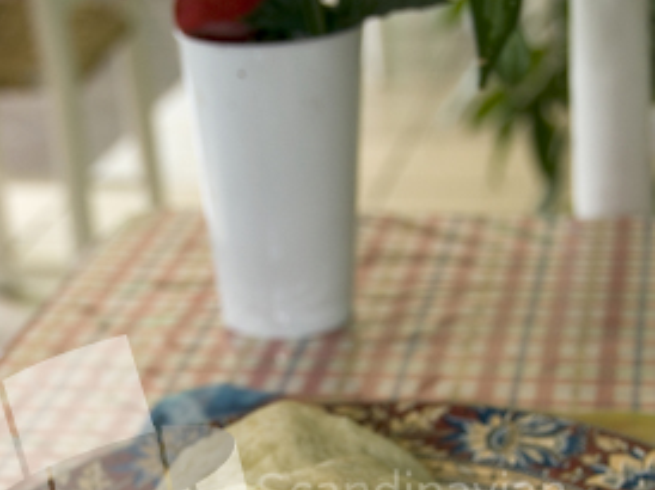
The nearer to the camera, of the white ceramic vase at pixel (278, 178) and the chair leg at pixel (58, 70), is the white ceramic vase.
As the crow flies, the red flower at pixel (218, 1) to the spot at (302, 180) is 98 mm.
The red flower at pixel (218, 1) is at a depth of 921 mm.
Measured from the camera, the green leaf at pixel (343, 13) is 937 mm away.
